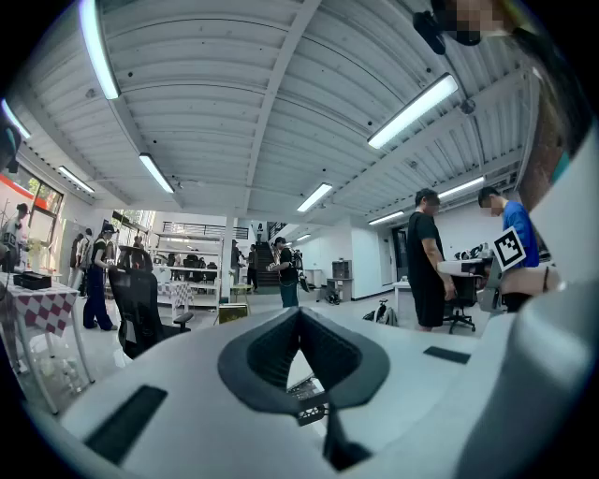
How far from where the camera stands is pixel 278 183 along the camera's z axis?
2.964 metres

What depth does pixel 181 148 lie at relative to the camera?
5.418ft

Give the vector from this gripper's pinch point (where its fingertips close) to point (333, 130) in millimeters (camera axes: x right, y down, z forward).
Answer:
(493, -1558, 1542)

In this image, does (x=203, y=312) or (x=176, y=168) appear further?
(x=203, y=312)

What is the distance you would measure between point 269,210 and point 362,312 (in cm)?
387.6

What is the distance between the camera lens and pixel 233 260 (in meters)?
3.950

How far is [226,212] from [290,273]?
280.8cm

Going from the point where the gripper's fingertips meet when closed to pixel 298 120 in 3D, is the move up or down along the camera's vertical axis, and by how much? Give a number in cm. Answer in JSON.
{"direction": "up", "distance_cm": 157.8}

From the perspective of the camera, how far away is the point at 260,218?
4.332 meters

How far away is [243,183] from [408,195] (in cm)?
424.5

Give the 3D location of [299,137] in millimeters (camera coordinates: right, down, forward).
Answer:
(33, -1464, 1780)

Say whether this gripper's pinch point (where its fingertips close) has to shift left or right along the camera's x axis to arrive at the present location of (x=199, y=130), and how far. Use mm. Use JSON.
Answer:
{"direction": "left", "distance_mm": 1381}

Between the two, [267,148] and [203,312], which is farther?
[203,312]

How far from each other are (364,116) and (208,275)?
15.804 feet

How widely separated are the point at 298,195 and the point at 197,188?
2426mm

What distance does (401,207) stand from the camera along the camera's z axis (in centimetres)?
359.2

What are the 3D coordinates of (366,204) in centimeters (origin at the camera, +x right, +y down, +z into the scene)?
(205.7, -101.8, 392.0)

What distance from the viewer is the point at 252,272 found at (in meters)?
4.315

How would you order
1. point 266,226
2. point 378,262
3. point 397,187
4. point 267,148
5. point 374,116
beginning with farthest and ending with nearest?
point 266,226 > point 378,262 > point 397,187 > point 267,148 > point 374,116

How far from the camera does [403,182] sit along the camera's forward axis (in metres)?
2.706

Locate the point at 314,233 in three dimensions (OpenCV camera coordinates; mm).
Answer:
(727, -218, 6244)

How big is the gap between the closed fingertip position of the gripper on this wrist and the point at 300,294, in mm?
4807

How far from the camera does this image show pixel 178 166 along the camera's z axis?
79.43 inches

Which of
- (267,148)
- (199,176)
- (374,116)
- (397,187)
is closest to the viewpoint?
(374,116)

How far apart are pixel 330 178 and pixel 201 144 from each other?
2.433 m

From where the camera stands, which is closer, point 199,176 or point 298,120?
point 298,120

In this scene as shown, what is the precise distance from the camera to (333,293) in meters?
4.583
